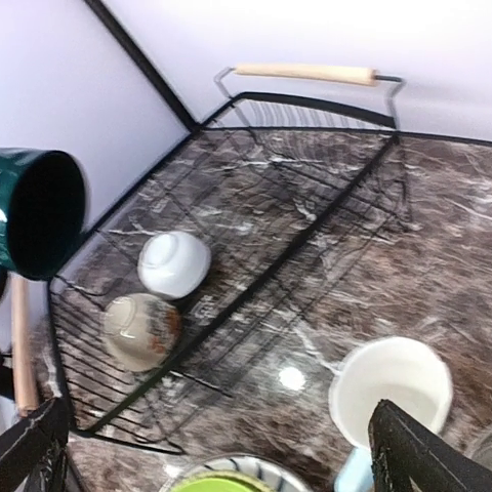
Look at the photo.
> If a vertical line through the gripper splits the frame and I delete the piece lacking the cup, is it the left or right piece that gets deleted?
Options: left | right
left
> On a mirror-reversed display of this view, which side of the cup would the dark green mug show up on, right or left?
Options: right | left
right
> To move the dark green mug farther from the frame's centre, would a right or left pan of the camera help?
Options: right | left
right
